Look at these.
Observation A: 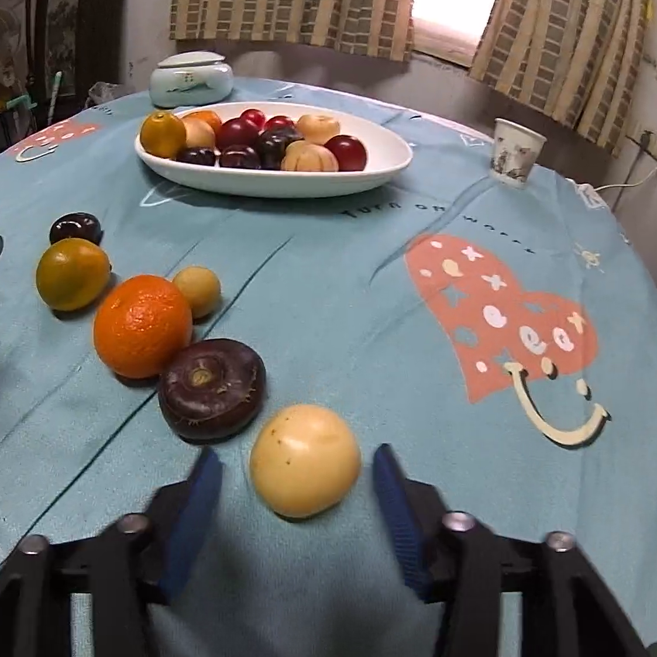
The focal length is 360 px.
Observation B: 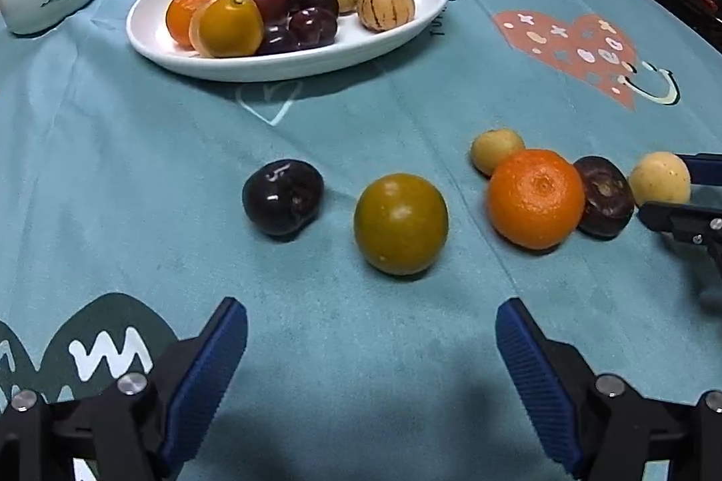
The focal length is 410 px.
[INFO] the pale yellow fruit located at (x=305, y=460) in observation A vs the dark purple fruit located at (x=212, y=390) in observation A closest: The pale yellow fruit.
